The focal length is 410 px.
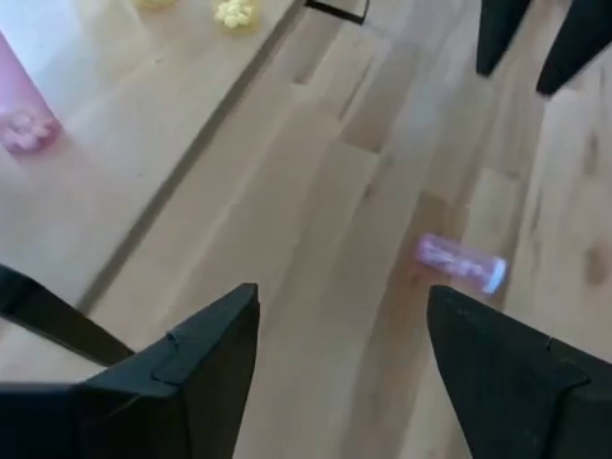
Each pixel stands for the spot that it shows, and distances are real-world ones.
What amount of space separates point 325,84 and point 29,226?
0.306 meters

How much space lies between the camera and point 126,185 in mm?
163

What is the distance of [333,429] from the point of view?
263 millimetres

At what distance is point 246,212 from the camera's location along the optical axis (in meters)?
0.328

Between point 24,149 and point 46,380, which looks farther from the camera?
point 46,380

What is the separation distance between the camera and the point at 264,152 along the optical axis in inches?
14.02

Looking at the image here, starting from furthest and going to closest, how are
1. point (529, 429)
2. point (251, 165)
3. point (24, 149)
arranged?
point (251, 165), point (24, 149), point (529, 429)

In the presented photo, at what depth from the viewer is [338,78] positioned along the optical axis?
1.319 feet

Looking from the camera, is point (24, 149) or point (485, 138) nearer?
point (24, 149)

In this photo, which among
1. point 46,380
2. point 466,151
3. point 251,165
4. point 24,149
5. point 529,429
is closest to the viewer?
point 529,429

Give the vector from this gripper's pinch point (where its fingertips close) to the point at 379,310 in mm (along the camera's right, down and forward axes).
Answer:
(41, 39, 190)

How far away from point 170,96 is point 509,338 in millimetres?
167

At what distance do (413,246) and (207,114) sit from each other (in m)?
0.203

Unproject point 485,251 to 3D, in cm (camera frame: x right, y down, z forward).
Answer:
(14.4, 1.8, 32.7)

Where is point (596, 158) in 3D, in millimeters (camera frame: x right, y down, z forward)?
(272, -66, 379)

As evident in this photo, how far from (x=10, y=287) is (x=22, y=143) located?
80 mm

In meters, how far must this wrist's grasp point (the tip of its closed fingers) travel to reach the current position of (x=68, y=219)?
0.112

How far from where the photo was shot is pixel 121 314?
0.286 meters

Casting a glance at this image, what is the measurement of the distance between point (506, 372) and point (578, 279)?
1.012 ft

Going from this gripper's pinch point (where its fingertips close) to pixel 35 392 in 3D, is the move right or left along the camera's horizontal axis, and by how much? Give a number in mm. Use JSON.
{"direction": "left", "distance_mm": 35}

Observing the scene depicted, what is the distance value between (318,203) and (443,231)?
4.09 inches

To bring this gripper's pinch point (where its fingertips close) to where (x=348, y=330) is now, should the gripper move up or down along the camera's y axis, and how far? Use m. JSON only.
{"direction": "down", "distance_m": 0.052}

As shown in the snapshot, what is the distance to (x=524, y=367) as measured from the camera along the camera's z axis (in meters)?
0.067

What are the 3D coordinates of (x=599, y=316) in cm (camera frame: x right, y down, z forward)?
(22.5, 6.7, 30.8)

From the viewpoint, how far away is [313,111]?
38.0 centimetres

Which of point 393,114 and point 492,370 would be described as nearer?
point 492,370

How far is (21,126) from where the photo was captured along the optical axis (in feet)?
0.517
